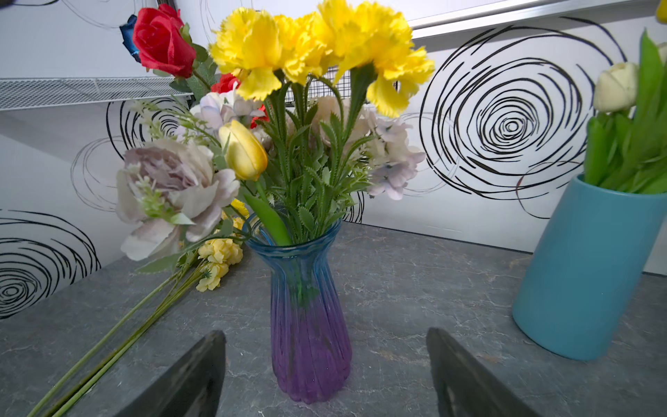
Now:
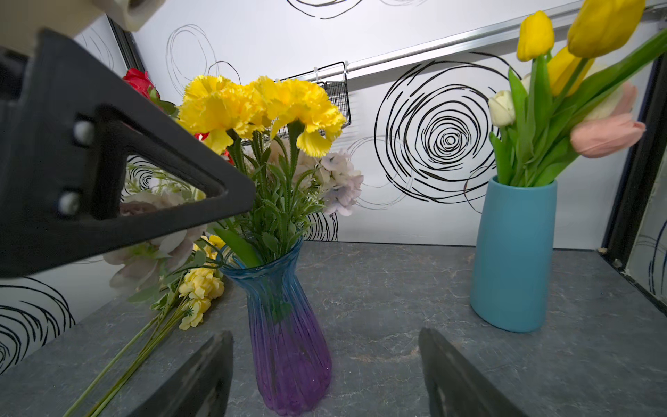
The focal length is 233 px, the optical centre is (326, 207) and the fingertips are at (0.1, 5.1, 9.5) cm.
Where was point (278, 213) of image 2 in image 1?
[322, 185]
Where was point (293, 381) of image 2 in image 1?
[311, 366]
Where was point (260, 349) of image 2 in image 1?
[280, 328]
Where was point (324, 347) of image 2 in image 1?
[346, 338]
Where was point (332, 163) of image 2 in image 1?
[390, 133]
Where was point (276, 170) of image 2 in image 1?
[327, 131]
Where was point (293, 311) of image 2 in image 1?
[320, 297]
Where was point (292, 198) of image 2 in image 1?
[340, 170]
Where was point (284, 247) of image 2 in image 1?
[321, 228]
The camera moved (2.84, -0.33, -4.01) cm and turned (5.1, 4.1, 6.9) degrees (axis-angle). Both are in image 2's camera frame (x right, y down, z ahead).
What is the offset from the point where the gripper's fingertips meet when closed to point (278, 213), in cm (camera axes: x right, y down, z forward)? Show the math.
Same point in image 1: (322, 185)
Lens distortion: small
Without the rotation = (322, 185) rotated by (-5.1, -4.1, -6.9) degrees = (304, 207)
Disparity in x = 304 - 278 = 26 px
Pixels from centre = 304 - 326 = -22 px
Depth = (focal length * move right - pixels from centre * move ahead) / disparity = (233 * 2.84 - (-22) * (-4.01)) / 26 = (661.72 - 88.22) / 26 = 573.5 / 26 = 22.1 cm
Right of the camera = (x - centre x) * depth / focal length = (278 - 326) * 22.1 / 233 = -4.6 cm
Down from the camera = (y - centre y) * depth / focal length = (213 - 207) * 22.1 / 233 = 0.6 cm
From the fingertips = (right, down, depth) - fingertips = (-4.6, 0.6, 22.1) - (0.1, 5.1, 9.5) = (-4.7, -4.5, 12.6) cm
Between the fingers? no
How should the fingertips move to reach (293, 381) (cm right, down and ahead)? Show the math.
Same point in image 1: (311, 366)
Lens distortion: small
Without the rotation = (311, 366) rotated by (-5.1, -4.1, -6.9) degrees = (315, 401)
Disparity in x = 315 - 293 = 22 px
Pixels from centre = 315 - 326 = -11 px
Depth = (focal length * move right - pixels from centre * move ahead) / disparity = (233 * 2.84 - (-11) * (-4.01)) / 22 = (661.72 - 44.11) / 22 = 617.61 / 22 = 28.1 cm
Right of the camera: about -4.0 cm
Down from the camera: about 19.6 cm
From the fingertips = (right, down, depth) - fingertips = (-4.0, 19.6, 28.1) - (0.1, 5.1, 9.5) = (-4.1, 14.5, 18.6) cm
Between the fingers? no
